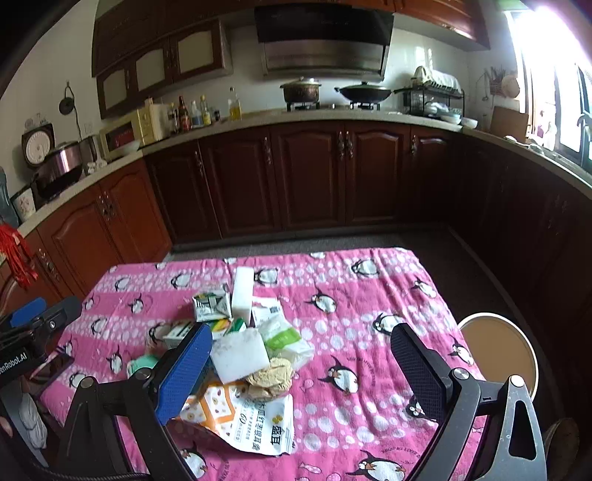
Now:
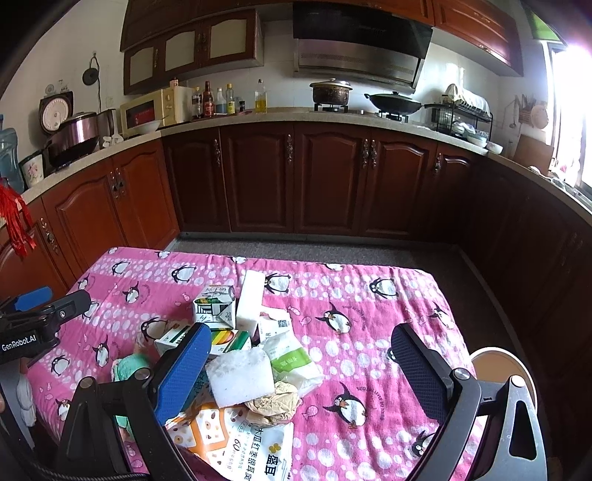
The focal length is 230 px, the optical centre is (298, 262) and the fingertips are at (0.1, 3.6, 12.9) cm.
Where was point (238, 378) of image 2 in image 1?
[236, 354]
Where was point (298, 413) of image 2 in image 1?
[295, 386]
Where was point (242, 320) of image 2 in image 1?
[237, 310]
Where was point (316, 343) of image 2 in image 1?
[306, 323]
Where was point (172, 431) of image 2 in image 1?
[185, 410]
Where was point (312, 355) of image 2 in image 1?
[303, 334]
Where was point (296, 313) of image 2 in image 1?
[286, 300]
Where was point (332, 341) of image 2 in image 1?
[320, 320]
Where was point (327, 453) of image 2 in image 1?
[326, 420]
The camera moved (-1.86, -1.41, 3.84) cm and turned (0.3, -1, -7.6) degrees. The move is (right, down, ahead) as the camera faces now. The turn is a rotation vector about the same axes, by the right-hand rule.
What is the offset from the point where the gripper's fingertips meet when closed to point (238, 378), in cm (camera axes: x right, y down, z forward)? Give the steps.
In image 1: (236, 354)
Lens distortion: too large to triangulate
Depth by eye: about 17.3 cm
Right of the camera: about -5.1 cm
Down from the camera: about 9.9 cm
Offset = (right, down, depth) - fingertips = (-5.1, 9.9, 17.3) - (0.1, 3.6, 12.9) = (-5.2, 6.3, 4.4) cm
Is that point where the fingertips would close? no
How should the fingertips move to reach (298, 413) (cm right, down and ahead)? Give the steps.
In image 1: (295, 386)
Lens distortion: too large to triangulate
Depth by eye: about 22.1 cm
Right of the camera: about 0.0 cm
Down from the camera: about 17.1 cm
Offset = (right, down, depth) - fingertips = (0.0, 17.1, 22.1) - (0.1, 3.6, 12.9) = (-0.1, 13.5, 9.2) cm
Is that point where the fingertips would close? no
